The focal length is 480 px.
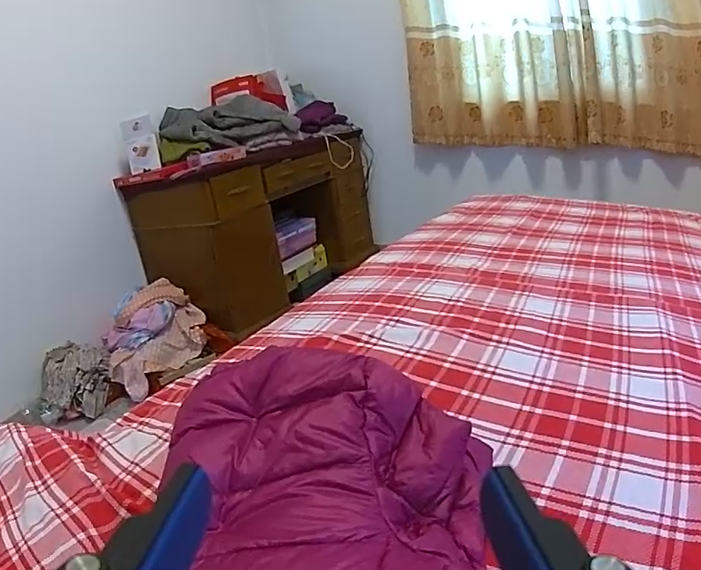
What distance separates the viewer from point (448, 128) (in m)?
2.172

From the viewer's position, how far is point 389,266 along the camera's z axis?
0.891 meters

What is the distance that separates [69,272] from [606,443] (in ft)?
6.177

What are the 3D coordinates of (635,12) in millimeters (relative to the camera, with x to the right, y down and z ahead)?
(1160, -1166, 1477)

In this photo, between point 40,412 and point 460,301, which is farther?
point 40,412

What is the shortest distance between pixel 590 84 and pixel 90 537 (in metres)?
2.136

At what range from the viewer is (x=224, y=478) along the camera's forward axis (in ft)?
0.969

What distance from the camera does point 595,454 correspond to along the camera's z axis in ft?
1.201

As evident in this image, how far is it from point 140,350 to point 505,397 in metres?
1.491

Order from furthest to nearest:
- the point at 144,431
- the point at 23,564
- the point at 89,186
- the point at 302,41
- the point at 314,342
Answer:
the point at 302,41 > the point at 89,186 > the point at 314,342 > the point at 144,431 > the point at 23,564

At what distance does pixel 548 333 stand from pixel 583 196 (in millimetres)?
1664

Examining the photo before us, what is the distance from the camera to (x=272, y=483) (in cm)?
28.4

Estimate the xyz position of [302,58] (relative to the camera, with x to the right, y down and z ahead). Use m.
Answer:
(-0.258, -1.277, 2.463)

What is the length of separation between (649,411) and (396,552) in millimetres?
324

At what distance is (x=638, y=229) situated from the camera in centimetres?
95.2

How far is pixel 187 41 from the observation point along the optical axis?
205.2 cm

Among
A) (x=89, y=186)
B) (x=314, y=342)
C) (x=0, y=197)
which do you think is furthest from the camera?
(x=89, y=186)

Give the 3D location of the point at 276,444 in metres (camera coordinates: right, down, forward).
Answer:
(-0.050, 0.108, 0.308)

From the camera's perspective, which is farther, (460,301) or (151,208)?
(151,208)

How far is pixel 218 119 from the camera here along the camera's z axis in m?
1.915

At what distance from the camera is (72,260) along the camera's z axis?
167.6 centimetres

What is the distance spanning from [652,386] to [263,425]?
40.7 cm

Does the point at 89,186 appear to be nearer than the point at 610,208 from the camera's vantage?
No
